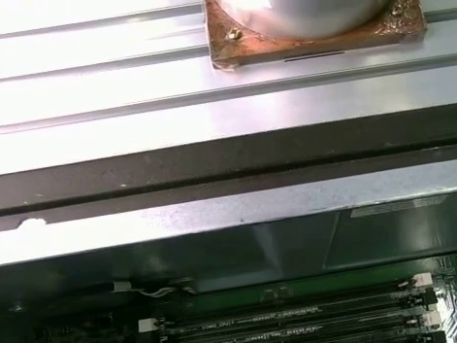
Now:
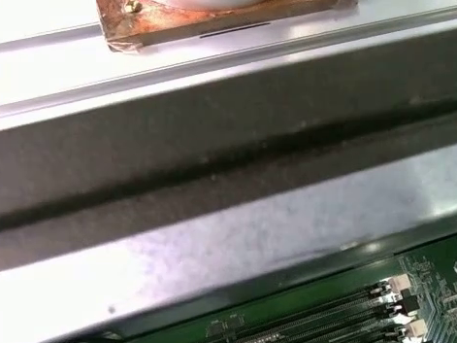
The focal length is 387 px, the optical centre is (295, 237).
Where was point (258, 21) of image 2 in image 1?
[334, 50]
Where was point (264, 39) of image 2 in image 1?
[336, 65]
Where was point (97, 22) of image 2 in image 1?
[206, 45]
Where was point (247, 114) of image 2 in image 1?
[308, 144]
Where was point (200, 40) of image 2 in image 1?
[284, 63]
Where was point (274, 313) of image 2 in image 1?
[316, 290]
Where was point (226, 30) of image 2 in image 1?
[306, 56]
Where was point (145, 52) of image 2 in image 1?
[239, 71]
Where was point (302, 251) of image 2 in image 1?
[324, 207]
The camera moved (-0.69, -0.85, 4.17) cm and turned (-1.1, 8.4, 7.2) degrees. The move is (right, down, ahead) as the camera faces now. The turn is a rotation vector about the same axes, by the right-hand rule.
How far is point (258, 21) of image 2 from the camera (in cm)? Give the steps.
In image 1: (334, 50)
Lens distortion: small
Corrected for the turn = (334, 50) rotated by (1.1, -8.4, -7.2) degrees = (253, 41)
Shift in y = 41 − 21 = 20 px
Pixels from centre = 41 − 237 = -196 px
Depth = (focal length × move down − pixels from centre × move ahead) ÷ shift = (387 × (-0.85) − (-196) × 4.17) ÷ 20 = (-328.95 − (-817.32)) ÷ 20 = 488.37 ÷ 20 = 24.4 cm
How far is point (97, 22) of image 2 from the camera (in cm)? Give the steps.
In image 1: (206, 45)
Lens distortion: small
Corrected for the turn = (206, 45) rotated by (1.1, -8.4, -7.2) degrees = (117, 43)
Shift in y = 43 − 22 = 21 px
Pixels from centre = 43 − 237 = -194 px
Depth = (focal length × move down − pixels from centre × move ahead) ÷ shift = (387 × (-0.85) − (-194) × 4.17) ÷ 21 = (-328.95 − (-808.98)) ÷ 21 = 480.03 ÷ 21 = 22.9 cm
